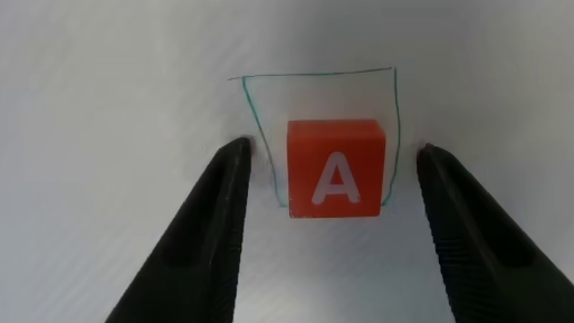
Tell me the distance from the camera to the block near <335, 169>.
0.109 m from the camera.
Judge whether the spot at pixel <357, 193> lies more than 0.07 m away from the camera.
Yes
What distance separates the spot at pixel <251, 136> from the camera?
The camera is 0.121 m from the spot at pixel <251, 136>.
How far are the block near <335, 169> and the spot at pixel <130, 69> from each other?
approx 0.070 m
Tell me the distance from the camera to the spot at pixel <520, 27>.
0.105 m.
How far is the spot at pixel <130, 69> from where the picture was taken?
Close to 0.114 m.
